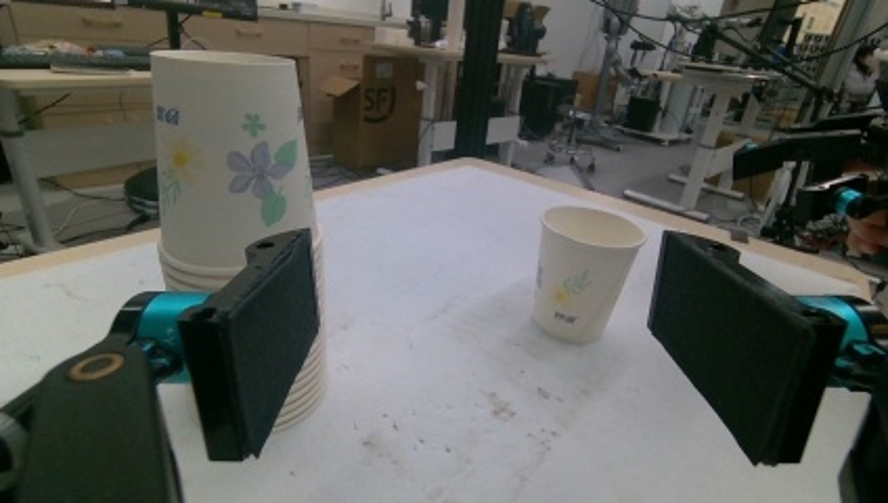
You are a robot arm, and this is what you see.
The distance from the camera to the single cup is 0.294 m.
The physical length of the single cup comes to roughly 0.098 m.
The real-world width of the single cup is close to 0.061 m.
